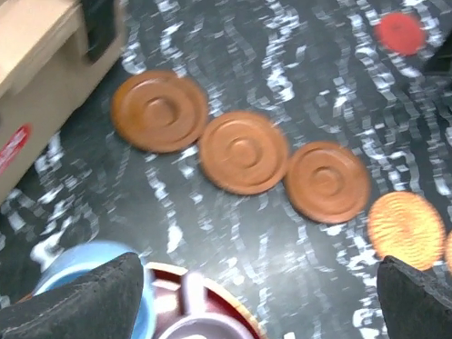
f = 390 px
> Is the wooden coaster near (406, 231) lost if only the left half of the frame is kept?
yes
> Suppose you stand behind the camera facing the same way. Which shoulder, left or right, is the wooden coaster near (406, 231) closer to?
right
> Which of the gripper's sides, right or left, faces the light blue mug from the wrist camera's view?
left
> Would the centre of the photo get closer to the light blue mug if the light blue mug were nudged slightly rightward?
yes
